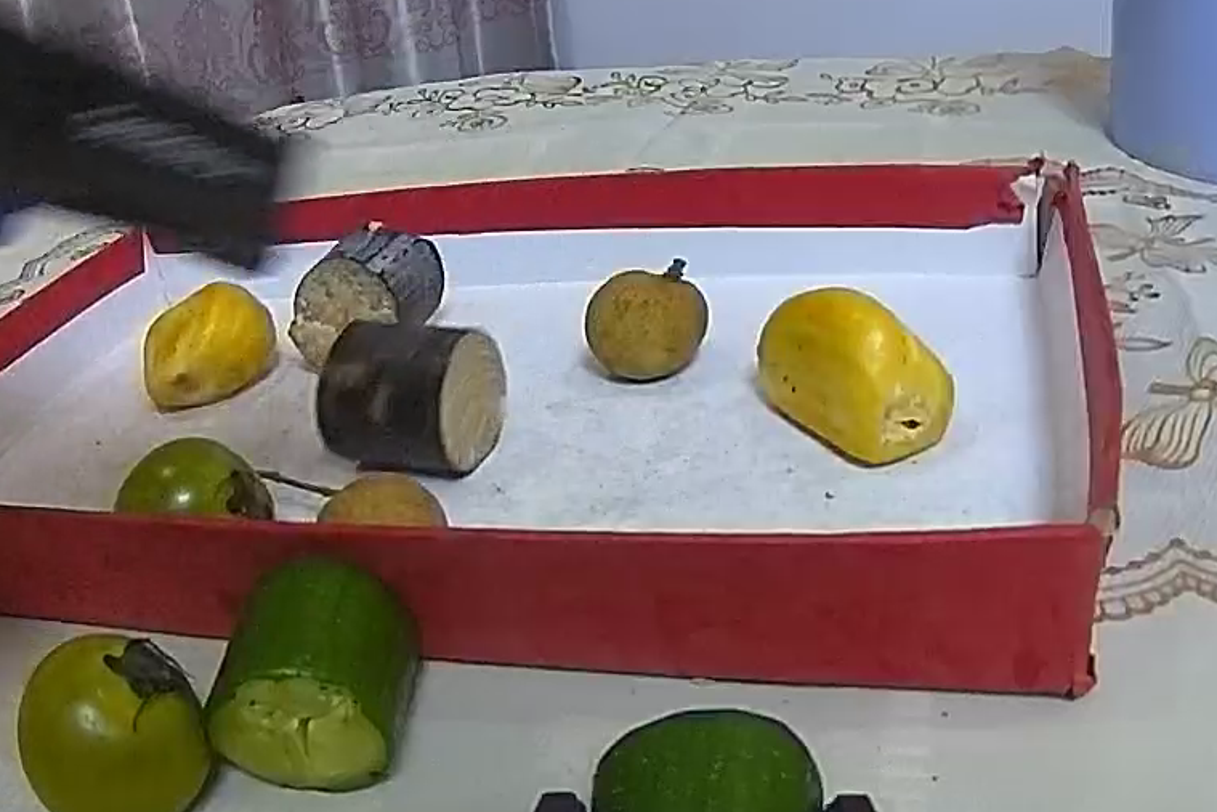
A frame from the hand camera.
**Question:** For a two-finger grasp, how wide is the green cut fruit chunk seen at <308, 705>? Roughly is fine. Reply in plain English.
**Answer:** For the green cut fruit chunk seen at <308, 705>, the width is 3 centimeters.

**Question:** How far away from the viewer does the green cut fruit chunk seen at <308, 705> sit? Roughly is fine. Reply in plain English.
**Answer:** From the viewpoint of this photo, the green cut fruit chunk seen at <308, 705> is 19 centimeters away.

